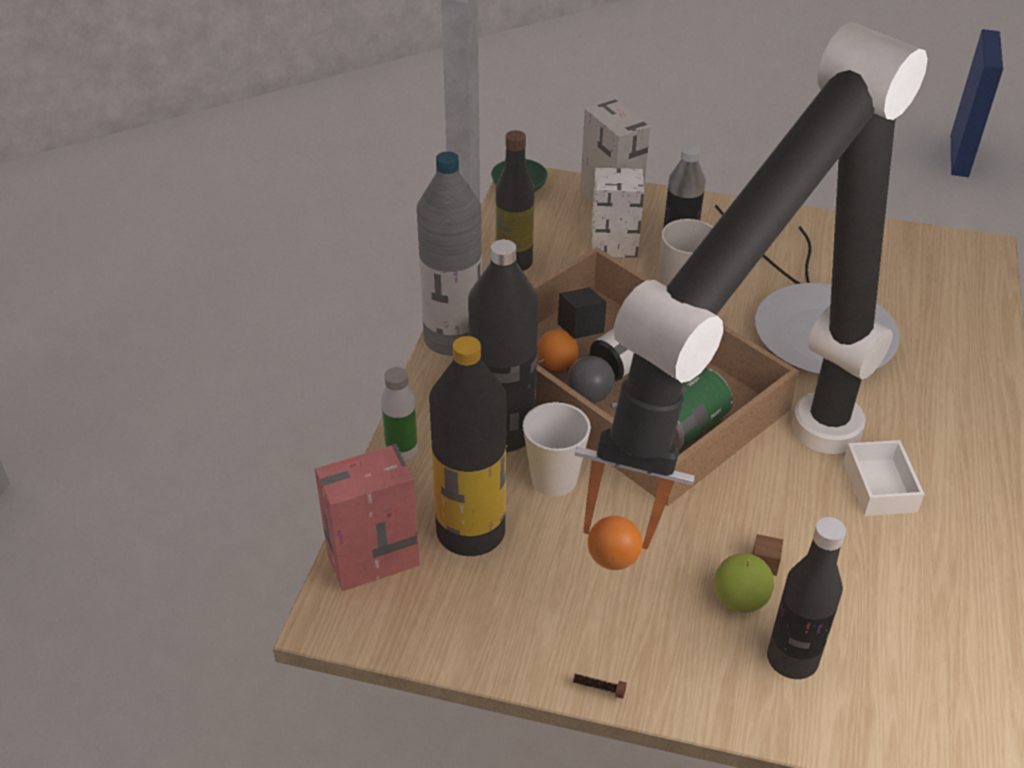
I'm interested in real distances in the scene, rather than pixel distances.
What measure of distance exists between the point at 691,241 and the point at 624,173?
150 millimetres

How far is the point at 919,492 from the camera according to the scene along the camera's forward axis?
1.536m

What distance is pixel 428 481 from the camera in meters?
1.589

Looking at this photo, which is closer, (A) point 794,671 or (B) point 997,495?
(A) point 794,671

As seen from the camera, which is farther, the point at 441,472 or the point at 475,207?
the point at 475,207

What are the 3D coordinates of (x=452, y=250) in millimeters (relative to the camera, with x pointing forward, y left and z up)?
(1637, 81, 181)

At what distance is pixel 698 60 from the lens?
163.54 inches

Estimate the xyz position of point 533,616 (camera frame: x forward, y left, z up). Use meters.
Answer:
(1.435, -0.026, -0.276)

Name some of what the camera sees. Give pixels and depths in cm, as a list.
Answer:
- bottle [448, 253]: 164.1 cm
- bolt [602, 685]: 135.1 cm

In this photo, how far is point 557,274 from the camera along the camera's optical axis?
1790 millimetres

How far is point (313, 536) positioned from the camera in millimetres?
2615

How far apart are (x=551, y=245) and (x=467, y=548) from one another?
0.652 m

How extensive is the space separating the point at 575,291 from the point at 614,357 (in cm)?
11.6

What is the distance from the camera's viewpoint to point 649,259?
1.941 meters

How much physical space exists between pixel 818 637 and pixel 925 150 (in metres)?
2.796

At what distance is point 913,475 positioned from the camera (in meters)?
1.557

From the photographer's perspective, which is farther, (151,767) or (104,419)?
(104,419)

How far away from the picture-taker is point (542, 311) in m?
1.811
